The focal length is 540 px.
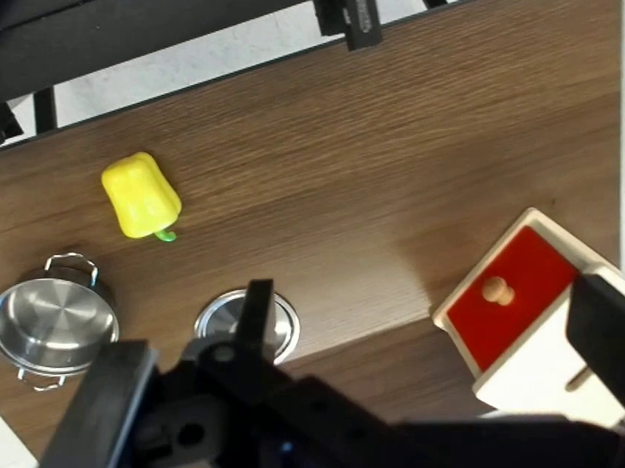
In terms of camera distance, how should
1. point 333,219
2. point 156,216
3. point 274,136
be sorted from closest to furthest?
1. point 156,216
2. point 274,136
3. point 333,219

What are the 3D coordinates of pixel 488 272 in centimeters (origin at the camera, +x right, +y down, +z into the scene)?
(15.8, 3.4, 47.7)

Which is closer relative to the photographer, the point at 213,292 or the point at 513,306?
the point at 513,306

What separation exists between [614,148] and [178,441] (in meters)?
0.471

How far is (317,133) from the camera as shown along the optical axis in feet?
1.405

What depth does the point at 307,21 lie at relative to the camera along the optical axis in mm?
949

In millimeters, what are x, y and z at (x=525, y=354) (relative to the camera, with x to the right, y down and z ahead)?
(164, 93, 410)

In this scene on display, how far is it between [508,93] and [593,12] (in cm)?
8.4

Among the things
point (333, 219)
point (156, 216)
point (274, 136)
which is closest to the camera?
point (156, 216)

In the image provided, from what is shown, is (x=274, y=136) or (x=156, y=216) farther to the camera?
(x=274, y=136)

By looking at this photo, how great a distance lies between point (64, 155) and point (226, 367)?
35.9cm

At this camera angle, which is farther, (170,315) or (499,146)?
(170,315)

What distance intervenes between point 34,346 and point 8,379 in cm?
6.1

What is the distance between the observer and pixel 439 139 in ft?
1.449

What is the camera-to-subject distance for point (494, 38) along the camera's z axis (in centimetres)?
41.0

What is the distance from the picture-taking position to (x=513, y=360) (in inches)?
16.18

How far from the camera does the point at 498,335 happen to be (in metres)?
0.431

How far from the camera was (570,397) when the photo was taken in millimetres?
436

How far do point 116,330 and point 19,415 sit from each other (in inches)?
6.10

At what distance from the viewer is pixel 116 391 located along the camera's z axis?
10.1 centimetres

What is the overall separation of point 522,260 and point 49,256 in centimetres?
39.3

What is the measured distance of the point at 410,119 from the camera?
0.431 metres

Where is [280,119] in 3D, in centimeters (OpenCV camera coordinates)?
(-2.5, -8.8, 41.9)
